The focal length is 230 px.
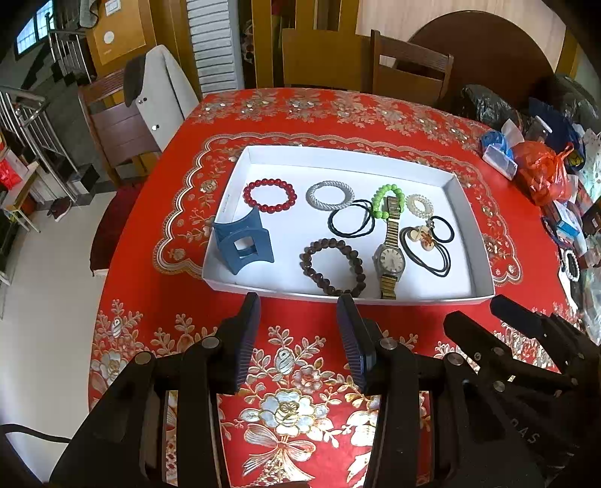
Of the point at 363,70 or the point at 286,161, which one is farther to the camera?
the point at 363,70

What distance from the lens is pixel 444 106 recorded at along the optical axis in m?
0.75

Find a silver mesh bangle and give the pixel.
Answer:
(329, 195)

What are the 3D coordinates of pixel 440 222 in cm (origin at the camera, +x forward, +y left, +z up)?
(29.0, -20.7, 3.3)

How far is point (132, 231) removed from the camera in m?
0.27

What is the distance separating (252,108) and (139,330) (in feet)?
1.53

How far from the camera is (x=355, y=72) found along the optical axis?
2.432ft

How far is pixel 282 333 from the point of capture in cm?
21.7

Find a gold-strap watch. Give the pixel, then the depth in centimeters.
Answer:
[391, 259], 25.0 centimeters

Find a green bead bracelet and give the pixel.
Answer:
[377, 205]

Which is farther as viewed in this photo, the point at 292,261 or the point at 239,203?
the point at 239,203

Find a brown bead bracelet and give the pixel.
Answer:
(332, 267)

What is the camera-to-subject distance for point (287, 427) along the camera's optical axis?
16.9 cm

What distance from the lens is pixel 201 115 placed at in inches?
16.96

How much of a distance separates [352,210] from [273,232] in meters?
0.11

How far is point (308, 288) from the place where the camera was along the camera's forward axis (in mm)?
238

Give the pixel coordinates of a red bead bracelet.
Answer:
(269, 194)

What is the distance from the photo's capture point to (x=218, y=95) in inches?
19.32

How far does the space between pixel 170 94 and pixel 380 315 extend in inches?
33.88

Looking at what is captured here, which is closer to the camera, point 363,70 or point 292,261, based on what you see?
point 292,261

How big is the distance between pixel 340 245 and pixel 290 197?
9.3 centimetres

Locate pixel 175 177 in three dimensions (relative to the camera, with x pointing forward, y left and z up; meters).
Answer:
(0.325, 0.198, 0.110)

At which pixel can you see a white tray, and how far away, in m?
(464,203), 0.281 m
